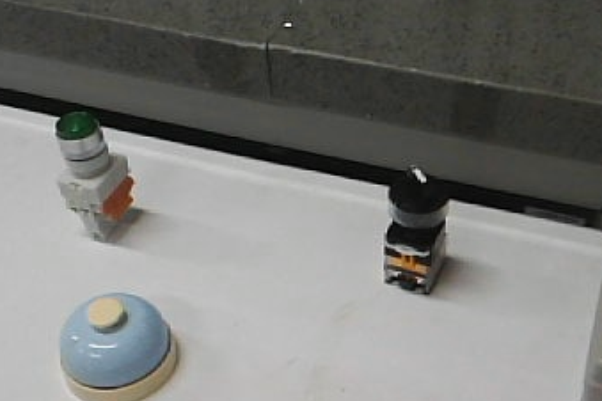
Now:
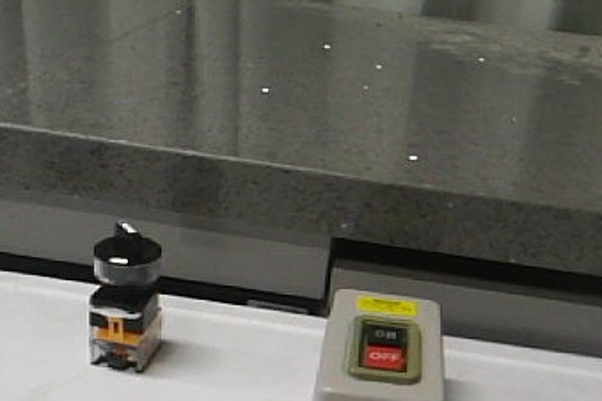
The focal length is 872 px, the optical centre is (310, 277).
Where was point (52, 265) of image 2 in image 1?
[345, 164]
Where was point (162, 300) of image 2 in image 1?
[444, 207]
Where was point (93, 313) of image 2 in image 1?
[388, 246]
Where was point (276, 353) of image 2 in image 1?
[551, 275]
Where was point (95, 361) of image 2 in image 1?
[388, 279]
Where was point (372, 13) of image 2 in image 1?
out of view
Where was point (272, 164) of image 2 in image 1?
[562, 95]
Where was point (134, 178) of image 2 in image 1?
[423, 102]
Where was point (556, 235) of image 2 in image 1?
out of view
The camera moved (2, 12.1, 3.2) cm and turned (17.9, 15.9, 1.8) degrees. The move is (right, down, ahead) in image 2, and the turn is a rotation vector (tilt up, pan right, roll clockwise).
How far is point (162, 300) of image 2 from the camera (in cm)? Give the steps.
In image 1: (444, 207)
Lens distortion: small
Without the rotation = (444, 207) rotated by (-17.9, -15.9, -1.8) degrees = (201, 484)
Shift in y = 484 - 300 = 184 px
Pixels from centre = 484 - 277 = 207 px
Depth = (focal length * move down - pixels from centre * move ahead) / shift = (872 * 12.1 - 207 * 3.2) / 184 = (10551.2 - 662.4) / 184 = 9888.8 / 184 = 53.7 cm
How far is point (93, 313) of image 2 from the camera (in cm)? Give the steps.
In image 1: (388, 246)
Lens distortion: small
Without the rotation = (388, 246) rotated by (-17.9, -15.9, -1.8) degrees = (144, 530)
Shift in y = 530 - 313 = 217 px
Pixels from centre = 530 - 277 = 253 px
Depth = (focal length * move down - pixels from centre * move ahead) / shift = (872 * 12.1 - 253 * 3.2) / 217 = (10551.2 - 809.6) / 217 = 9741.6 / 217 = 44.9 cm
